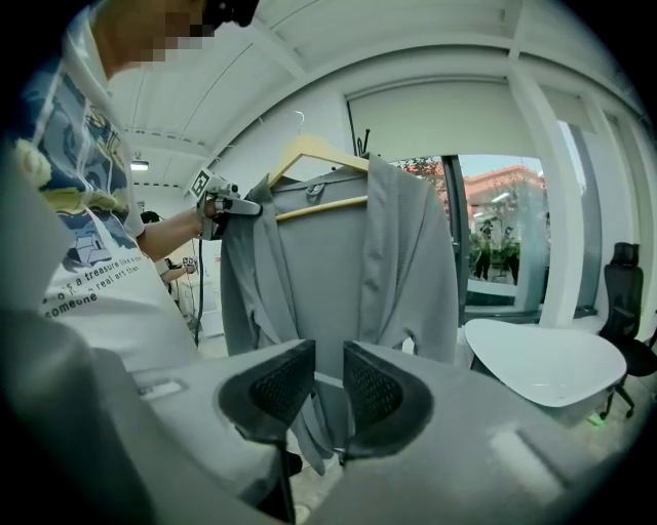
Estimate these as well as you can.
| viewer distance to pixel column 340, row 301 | 26.9 centimetres |
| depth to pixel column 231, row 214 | 30.3 centimetres |
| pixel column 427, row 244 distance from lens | 21.4 centimetres |
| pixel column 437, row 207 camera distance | 20.8 centimetres |
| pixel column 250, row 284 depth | 29.9 centimetres |
